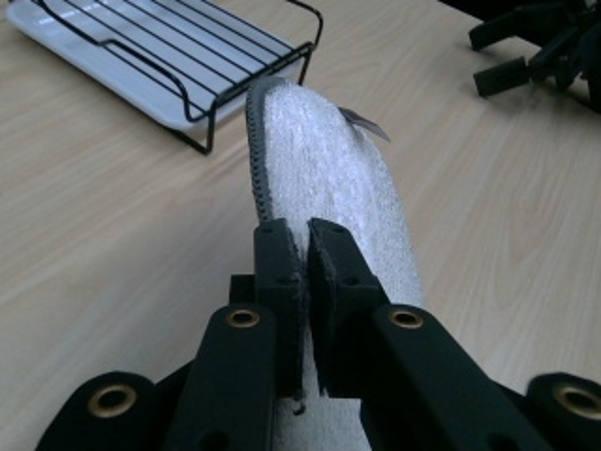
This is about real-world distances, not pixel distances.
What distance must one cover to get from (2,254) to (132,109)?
0.425 ft

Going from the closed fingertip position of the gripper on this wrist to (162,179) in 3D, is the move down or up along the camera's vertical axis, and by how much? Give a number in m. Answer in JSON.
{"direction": "up", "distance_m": 0.035}

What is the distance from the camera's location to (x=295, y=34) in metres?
0.390

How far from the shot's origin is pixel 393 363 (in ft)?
0.212

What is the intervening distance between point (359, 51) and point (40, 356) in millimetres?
364

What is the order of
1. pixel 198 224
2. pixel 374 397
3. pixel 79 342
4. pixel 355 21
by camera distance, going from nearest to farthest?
pixel 374 397
pixel 79 342
pixel 198 224
pixel 355 21

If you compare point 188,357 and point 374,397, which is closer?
point 374,397

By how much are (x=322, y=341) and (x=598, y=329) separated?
0.782 feet

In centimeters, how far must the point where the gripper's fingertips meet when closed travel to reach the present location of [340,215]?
3.5

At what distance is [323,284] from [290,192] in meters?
0.051

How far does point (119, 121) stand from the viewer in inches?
10.18

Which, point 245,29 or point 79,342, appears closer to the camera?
point 79,342

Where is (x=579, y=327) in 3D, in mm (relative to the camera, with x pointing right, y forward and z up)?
(160, 249, -59)

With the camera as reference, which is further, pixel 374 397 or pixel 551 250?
pixel 551 250

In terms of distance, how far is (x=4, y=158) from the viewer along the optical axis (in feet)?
0.712

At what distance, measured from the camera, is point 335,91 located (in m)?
0.344

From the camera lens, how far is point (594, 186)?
0.344m

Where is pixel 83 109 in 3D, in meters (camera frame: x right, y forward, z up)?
(-0.144, 0.257, 0.077)

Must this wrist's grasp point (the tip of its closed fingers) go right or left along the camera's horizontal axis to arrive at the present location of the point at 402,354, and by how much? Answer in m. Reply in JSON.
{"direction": "right", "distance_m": 0.017}

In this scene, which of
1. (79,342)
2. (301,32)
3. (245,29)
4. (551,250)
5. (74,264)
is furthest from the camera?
(301,32)

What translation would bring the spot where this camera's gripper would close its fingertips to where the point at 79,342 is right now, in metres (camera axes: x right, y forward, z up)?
(-0.095, 0.055, -0.044)

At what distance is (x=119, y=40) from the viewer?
0.304 meters

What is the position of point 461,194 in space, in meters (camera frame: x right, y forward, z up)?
(0.112, 0.298, 0.022)

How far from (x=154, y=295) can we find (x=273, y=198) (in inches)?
3.95

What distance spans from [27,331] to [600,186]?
407mm

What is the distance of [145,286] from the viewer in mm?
193

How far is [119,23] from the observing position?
1.045 feet
